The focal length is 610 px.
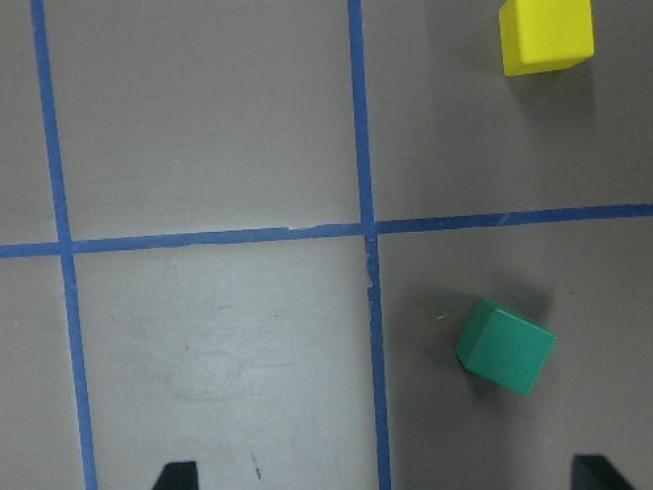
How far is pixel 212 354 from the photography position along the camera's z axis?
48.7 centimetres

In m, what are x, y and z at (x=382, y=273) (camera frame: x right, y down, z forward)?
(0.044, 0.022, 0.476)

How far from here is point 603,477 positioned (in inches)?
5.09

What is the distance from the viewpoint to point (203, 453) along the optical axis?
19.48 inches

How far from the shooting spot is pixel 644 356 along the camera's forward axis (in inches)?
18.77

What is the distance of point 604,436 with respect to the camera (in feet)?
1.587

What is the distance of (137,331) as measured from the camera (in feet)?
1.596

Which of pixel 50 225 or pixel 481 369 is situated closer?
pixel 481 369

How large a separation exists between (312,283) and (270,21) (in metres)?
0.201

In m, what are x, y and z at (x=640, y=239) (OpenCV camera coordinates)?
(0.242, -0.005, 0.468)

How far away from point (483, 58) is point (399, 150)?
0.092 m

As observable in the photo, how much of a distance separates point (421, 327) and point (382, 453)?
108 millimetres

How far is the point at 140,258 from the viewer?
1.578 ft

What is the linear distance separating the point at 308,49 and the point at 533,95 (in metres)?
0.173

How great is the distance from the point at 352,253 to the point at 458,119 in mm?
131

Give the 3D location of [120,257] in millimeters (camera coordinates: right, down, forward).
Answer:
(-162, 10, 481)

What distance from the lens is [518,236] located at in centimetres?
47.1

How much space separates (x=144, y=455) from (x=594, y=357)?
369 millimetres

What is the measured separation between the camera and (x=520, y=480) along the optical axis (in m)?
0.489
